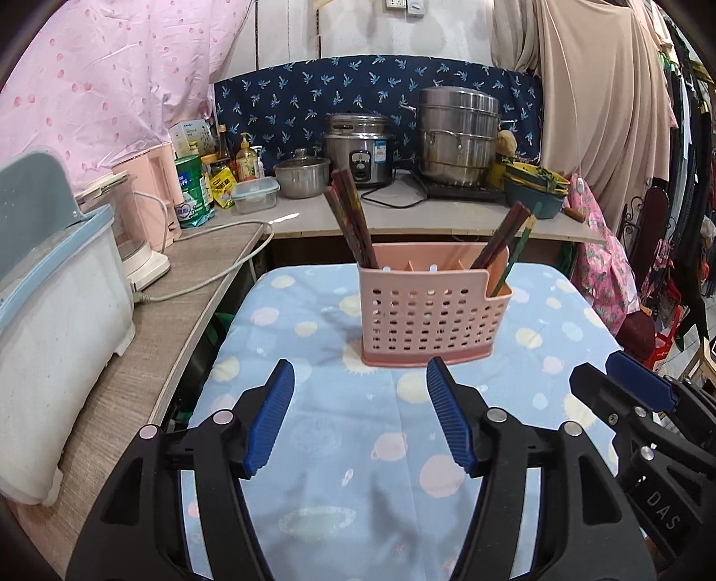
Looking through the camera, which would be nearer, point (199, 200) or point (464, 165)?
point (199, 200)

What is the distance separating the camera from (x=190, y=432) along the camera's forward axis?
0.224 feet

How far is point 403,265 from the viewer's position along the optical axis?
0.33m

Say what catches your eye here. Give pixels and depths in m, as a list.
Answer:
- table (313, 447): 0.260 m
- dark brown chopsticks (351, 215): 0.242 m
- pink perforated utensil basket (432, 313): 0.297 m

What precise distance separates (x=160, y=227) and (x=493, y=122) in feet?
3.17

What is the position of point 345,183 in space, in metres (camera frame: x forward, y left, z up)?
(0.224, 0.012, 0.091)

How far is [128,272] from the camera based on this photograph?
389mm

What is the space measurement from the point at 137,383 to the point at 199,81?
1.07m

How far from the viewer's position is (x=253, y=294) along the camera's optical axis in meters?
0.49

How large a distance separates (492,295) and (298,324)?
0.29m

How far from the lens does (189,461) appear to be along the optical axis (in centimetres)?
5.9

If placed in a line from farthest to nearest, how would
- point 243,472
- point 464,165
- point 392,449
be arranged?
1. point 464,165
2. point 392,449
3. point 243,472

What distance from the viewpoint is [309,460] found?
24.7cm

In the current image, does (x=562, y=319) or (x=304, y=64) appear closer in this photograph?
(x=562, y=319)

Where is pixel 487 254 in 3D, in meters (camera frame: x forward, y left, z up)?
(0.258, -0.132, 0.036)

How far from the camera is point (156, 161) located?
0.43m

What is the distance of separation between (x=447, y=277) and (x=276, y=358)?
0.822ft

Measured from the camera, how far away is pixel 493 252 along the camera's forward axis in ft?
0.83
